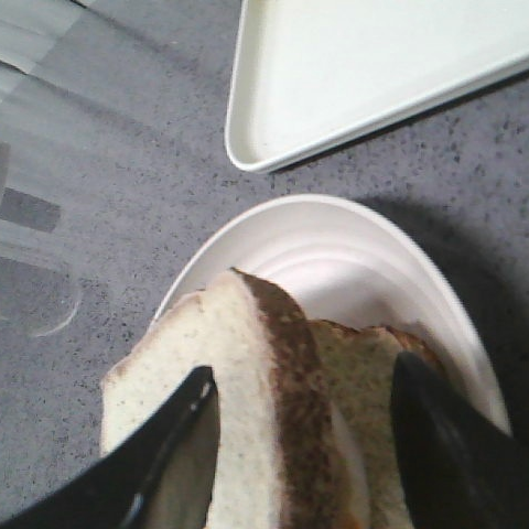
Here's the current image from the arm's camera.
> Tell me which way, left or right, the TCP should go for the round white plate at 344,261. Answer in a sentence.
In the photo, the round white plate at 344,261 is found to the right of the gripper.
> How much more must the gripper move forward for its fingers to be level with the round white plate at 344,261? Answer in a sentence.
The fingertips would draw level with the round white plate at 344,261 after a forward move of 84 millimeters.
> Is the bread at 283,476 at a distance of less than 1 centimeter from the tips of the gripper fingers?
No.
